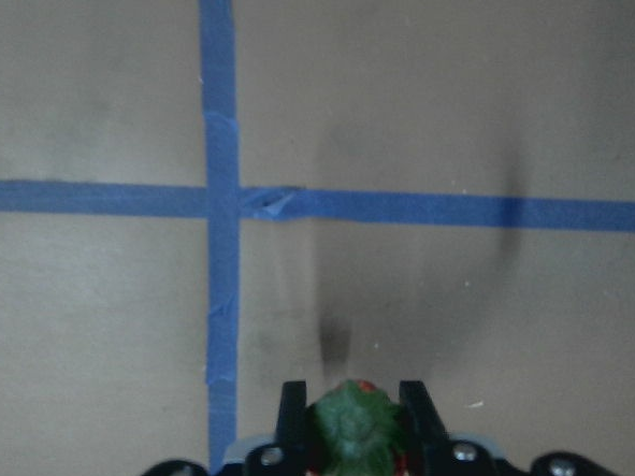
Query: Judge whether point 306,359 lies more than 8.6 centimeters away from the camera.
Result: Yes.
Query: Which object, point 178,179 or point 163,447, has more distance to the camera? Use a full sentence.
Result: Between point 178,179 and point 163,447, the greater distance from the camera belongs to point 163,447.
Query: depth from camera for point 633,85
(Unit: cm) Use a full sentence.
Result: In this image, the depth of point 633,85 is roughly 15.0 centimeters.
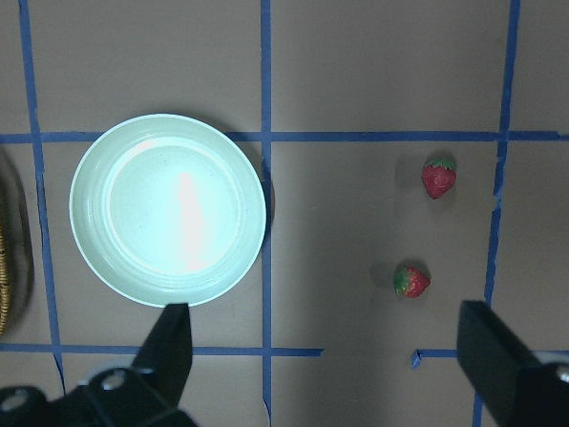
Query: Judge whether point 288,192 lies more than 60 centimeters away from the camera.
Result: No.
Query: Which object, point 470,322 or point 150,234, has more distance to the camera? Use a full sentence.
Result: Between point 470,322 and point 150,234, the greater distance from the camera belongs to point 150,234.
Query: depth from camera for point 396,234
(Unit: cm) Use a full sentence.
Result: In this image, the depth of point 396,234 is roughly 46.9 centimeters.
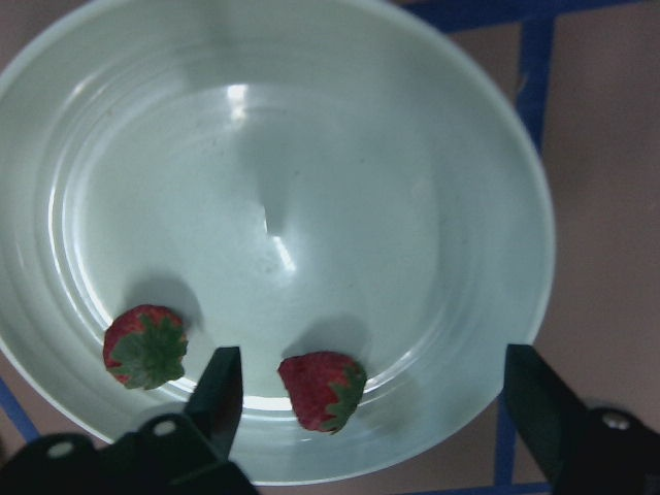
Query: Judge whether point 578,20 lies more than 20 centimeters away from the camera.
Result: No.
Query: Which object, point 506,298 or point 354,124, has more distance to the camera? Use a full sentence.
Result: Between point 506,298 and point 354,124, the greater distance from the camera belongs to point 506,298.
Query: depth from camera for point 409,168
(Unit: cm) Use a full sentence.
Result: In this image, the depth of point 409,168 is roughly 16.1 centimeters.
